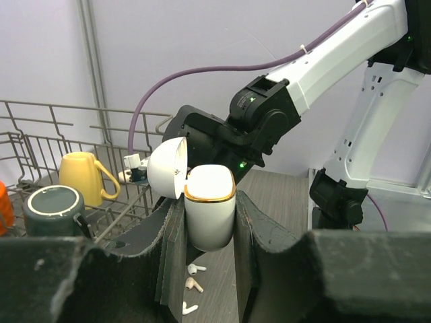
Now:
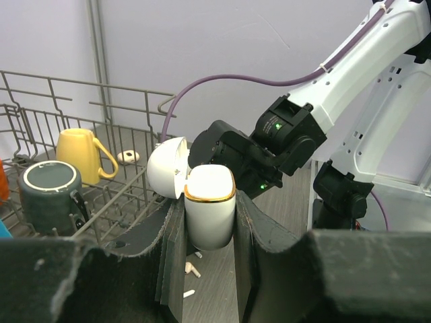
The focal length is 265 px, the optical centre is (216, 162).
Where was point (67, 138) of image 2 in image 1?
[69, 162]
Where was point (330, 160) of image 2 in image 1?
[324, 168]
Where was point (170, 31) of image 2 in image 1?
[163, 53]
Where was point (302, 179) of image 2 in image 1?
[300, 187]
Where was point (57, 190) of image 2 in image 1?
[61, 215]
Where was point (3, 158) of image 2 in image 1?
[7, 184]
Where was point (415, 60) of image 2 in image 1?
[394, 69]
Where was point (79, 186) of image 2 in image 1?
[82, 209]
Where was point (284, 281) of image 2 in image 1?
on the gripper
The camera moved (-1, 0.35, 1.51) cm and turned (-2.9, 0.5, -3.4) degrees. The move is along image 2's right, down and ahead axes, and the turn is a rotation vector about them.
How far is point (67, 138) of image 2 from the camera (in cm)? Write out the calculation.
Match in image 1: (69, 162)
Lens distortion: small
With the camera's turn undone = (69, 162) rotated by (2.9, -0.5, 3.4) degrees = (66, 140)
Shift in y = 140 - 138 = 2 px, too small to triangulate
Depth by eye ≈ 47.9 cm
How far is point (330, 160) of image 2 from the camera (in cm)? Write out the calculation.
Match in image 1: (324, 168)
Lens distortion: small
With the camera's turn undone = (324, 168) rotated by (2.9, -0.5, 3.4) degrees = (321, 161)
Shift in x = 321 - 330 = -9 px, too small to triangulate
Depth by eye ≈ 46.3 cm
